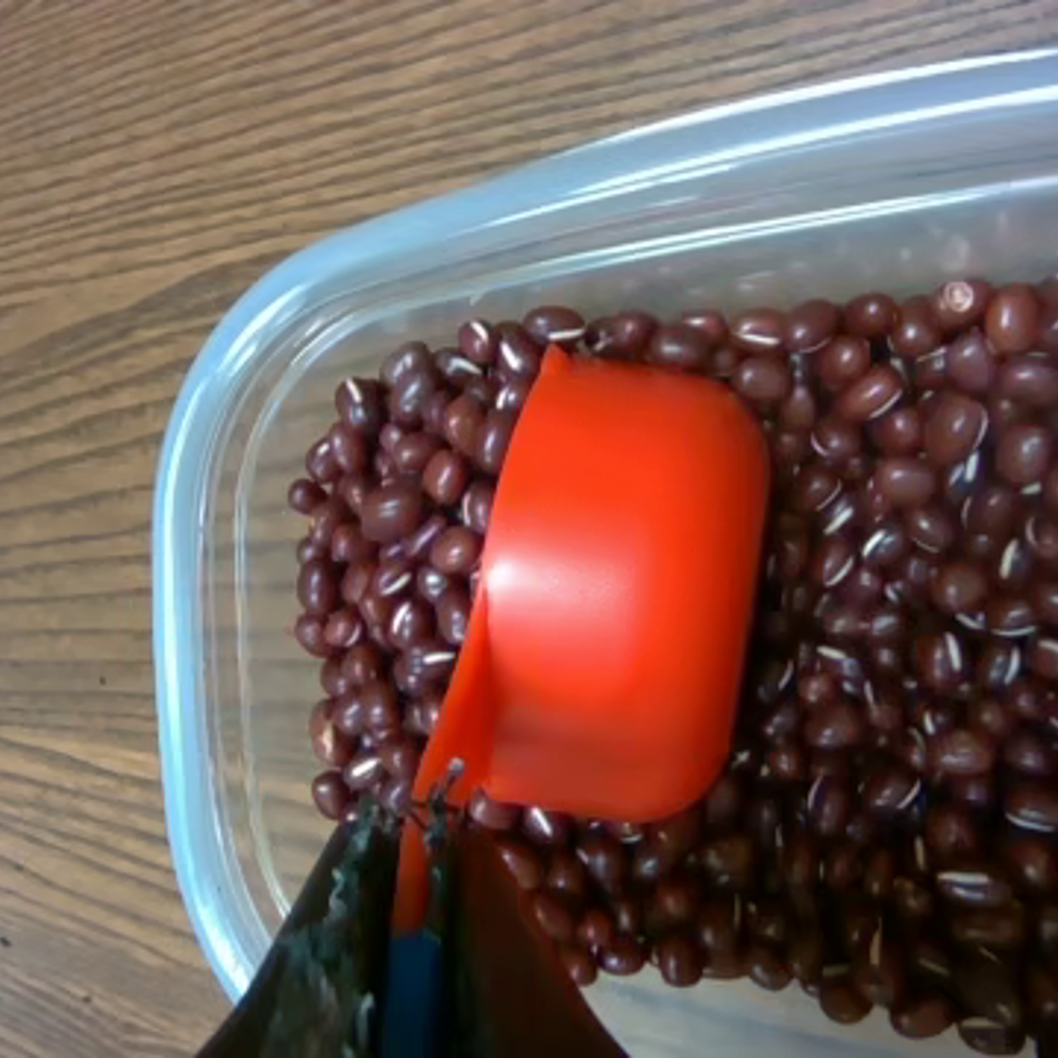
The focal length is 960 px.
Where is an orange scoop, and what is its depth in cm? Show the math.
Location: (595, 692)
Endpoints: (561, 808), (669, 375)
Size in pixels = √((669 - 561)² + (808 - 375)²) = 446 px
Actual size ≈ 5.8 cm
Distance = focal length × actual size / size in pixels = 960 × 5.8 / 446 = 12.5 cm
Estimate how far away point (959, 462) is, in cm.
11.5
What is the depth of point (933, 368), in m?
0.117
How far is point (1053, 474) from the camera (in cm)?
11.0
